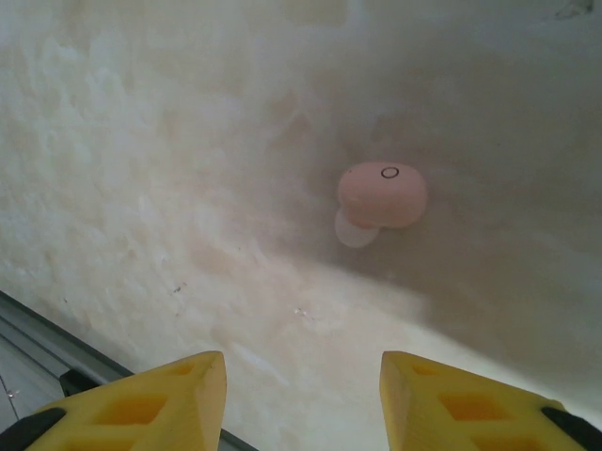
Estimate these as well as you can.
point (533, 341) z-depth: 0.090 metres
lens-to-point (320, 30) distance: 0.094 metres
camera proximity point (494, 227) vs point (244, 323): Point (494, 227)
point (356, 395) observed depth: 0.129 metres
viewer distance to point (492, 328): 0.095 metres
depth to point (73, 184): 0.191 metres
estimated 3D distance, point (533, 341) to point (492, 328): 0.009 metres
